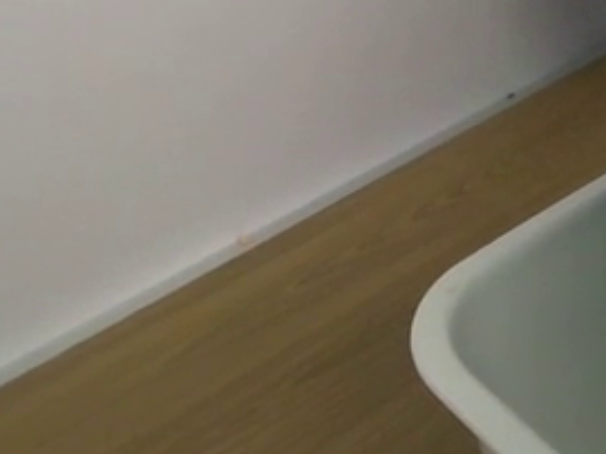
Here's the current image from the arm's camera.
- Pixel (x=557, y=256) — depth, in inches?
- 12.4 inches
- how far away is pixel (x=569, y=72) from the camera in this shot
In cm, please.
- 72.6 centimeters
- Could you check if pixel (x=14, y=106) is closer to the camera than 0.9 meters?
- Yes
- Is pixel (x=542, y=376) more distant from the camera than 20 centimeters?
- Yes
